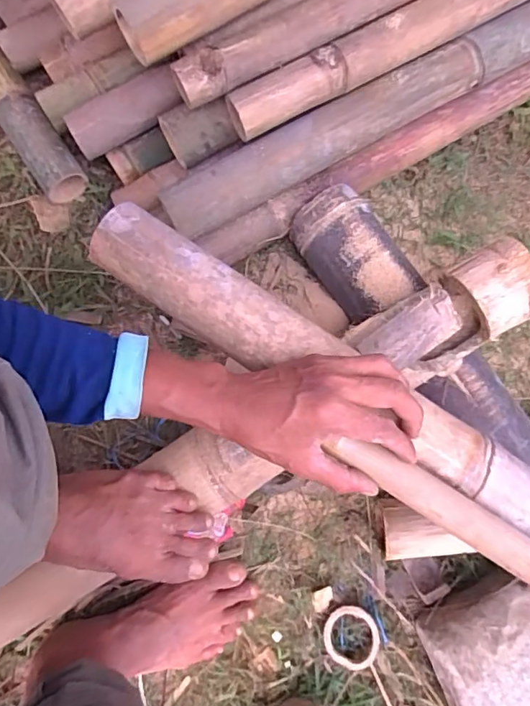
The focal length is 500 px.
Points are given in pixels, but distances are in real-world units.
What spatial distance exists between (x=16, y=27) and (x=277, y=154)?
431 millimetres

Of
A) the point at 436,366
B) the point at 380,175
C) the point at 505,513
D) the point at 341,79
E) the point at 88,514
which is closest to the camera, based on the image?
the point at 505,513

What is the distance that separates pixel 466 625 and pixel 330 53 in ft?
2.096

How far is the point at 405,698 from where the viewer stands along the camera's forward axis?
1.864 feet

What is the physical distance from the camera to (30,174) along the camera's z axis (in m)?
0.704

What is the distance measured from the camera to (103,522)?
0.469 meters

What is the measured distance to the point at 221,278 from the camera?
45.6cm

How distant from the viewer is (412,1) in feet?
1.879

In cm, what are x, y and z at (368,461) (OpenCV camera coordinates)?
(8.6, 8.8, 40.6)

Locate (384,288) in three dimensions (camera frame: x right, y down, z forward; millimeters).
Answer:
(142, -77, 580)

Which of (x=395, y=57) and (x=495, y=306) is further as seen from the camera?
(x=395, y=57)

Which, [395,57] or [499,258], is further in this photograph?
[395,57]

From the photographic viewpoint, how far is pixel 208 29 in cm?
53.5

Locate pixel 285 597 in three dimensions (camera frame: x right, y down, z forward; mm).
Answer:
(26, 285, 594)

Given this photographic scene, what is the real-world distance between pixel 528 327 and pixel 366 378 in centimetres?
38.8

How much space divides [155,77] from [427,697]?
80.8 cm

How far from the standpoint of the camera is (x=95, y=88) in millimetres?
639

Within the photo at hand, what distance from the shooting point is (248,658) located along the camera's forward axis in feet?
1.915

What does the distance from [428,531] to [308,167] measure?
0.449 metres

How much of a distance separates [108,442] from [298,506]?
251 mm

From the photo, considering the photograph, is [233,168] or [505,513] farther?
[233,168]

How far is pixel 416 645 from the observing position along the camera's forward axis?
1.921 feet

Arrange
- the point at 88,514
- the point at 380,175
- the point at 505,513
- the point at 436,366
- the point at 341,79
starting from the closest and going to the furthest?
the point at 505,513
the point at 88,514
the point at 436,366
the point at 341,79
the point at 380,175
